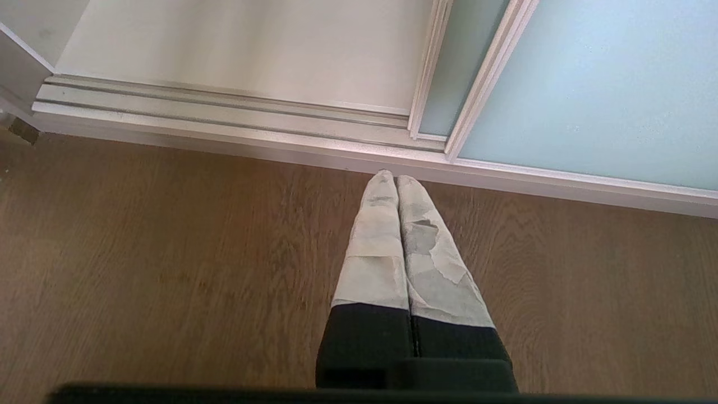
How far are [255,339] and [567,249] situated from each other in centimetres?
60.4

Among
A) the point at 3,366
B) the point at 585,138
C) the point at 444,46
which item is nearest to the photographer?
the point at 444,46

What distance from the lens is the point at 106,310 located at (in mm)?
638

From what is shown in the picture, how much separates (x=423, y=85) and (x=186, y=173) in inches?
19.74

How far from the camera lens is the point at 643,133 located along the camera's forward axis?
499 millimetres

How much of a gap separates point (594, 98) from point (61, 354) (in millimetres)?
915

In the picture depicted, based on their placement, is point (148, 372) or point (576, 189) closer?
point (148, 372)

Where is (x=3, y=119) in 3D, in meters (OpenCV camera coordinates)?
(-0.691, -0.161, 0.686)

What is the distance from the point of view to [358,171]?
2.388 ft

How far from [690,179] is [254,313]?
2.600 ft

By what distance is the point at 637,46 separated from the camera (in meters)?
0.367

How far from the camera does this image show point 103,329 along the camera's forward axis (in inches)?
24.69

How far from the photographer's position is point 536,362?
24.86 inches

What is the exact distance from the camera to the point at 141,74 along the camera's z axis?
71.2 cm

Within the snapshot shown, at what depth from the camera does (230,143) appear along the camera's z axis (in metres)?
0.703

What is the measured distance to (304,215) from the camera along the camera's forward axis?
27.65 inches

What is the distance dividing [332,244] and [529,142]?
1.253ft

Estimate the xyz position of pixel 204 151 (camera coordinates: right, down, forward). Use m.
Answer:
(-0.324, -0.107, 0.740)

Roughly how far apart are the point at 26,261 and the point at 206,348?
1.266ft

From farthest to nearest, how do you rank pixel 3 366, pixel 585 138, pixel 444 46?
pixel 3 366
pixel 585 138
pixel 444 46

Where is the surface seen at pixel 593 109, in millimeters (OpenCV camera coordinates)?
(303, -122, 466)

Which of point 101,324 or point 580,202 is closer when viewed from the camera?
point 101,324

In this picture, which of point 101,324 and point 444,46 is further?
point 101,324
